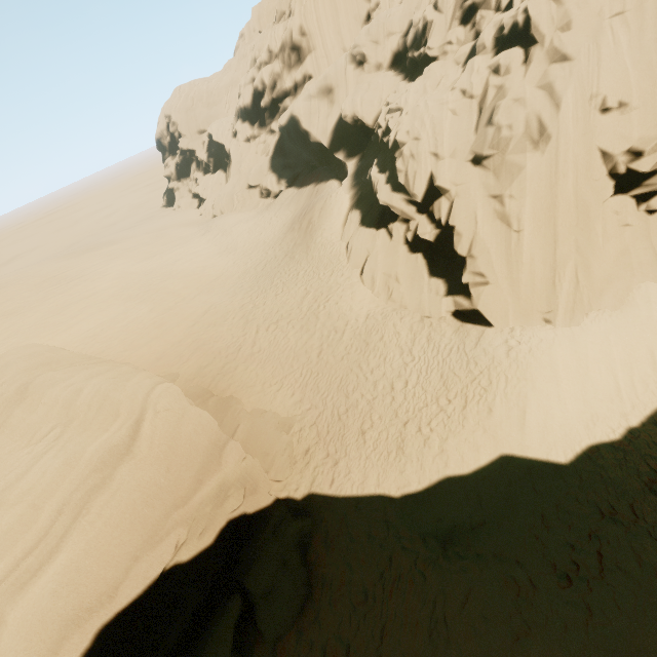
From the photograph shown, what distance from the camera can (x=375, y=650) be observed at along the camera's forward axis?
7.41m

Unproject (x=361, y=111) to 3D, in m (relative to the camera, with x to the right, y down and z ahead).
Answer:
(2.30, -14.97, 22.66)

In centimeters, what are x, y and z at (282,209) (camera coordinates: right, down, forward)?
(-430, -1117, 3094)

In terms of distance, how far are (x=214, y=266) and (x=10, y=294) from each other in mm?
14390

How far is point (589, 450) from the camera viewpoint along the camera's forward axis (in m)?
9.12

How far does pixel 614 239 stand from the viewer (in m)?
12.5

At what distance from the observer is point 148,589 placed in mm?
7402

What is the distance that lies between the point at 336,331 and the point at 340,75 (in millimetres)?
23040

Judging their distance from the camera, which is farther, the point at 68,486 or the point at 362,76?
the point at 362,76

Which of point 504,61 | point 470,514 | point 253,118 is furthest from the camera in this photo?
point 253,118

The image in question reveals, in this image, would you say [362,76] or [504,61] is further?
[362,76]

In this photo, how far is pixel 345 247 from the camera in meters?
19.8

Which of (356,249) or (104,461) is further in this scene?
(356,249)

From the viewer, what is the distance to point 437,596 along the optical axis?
26.2ft

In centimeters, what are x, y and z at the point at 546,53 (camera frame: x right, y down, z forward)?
(837, -1054, 1261)

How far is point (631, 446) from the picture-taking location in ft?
29.4

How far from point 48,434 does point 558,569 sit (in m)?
13.1

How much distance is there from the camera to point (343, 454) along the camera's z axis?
1116 centimetres

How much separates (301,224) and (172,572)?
21.7 m

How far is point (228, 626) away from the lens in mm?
8031

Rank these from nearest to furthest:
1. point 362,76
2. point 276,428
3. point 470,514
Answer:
point 470,514 < point 276,428 < point 362,76

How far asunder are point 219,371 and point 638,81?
1944 centimetres

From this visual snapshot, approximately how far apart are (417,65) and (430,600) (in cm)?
2748
